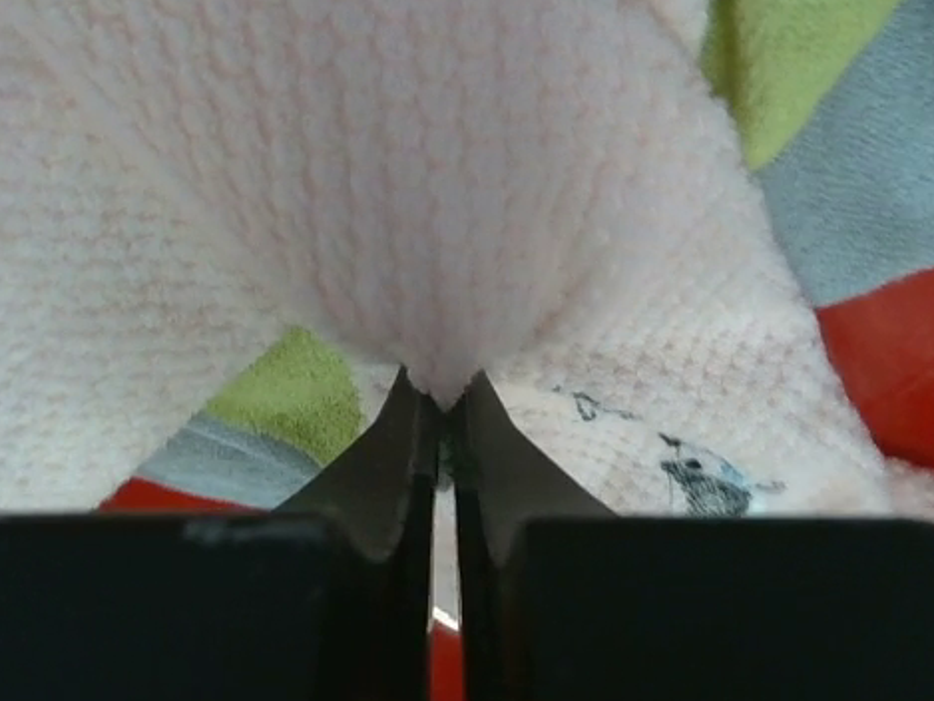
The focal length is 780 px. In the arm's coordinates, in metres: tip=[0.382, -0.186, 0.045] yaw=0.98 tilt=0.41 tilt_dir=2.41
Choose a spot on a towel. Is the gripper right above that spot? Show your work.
Towel: at (192, 78)
Going straight down, the gripper lands at: (444, 379)
Offset right in the picture ≈ -0.038 m
Offset up in the picture ≈ 0.058 m
Picture right, in the arm's axes = (cos(yaw), sin(yaw)) = (cos(0.98), sin(0.98)) = (0.557, 0.830)
Picture up, in the arm's axes = (-sin(yaw), cos(yaw)) = (-0.830, 0.557)
Move = offset right · picture right + offset up · picture up = -0.038 · (0.557, 0.830) + 0.058 · (-0.830, 0.557) = (-0.069, 0.001) m
Target = tip + move = (0.382, -0.186) + (-0.069, 0.001) = (0.313, -0.185) m
Distance to move = √((-0.069)² + 0.001²) = 0.069 m
Lined up (within 0.02 m)? 0.069 ≥ 0.02, so no
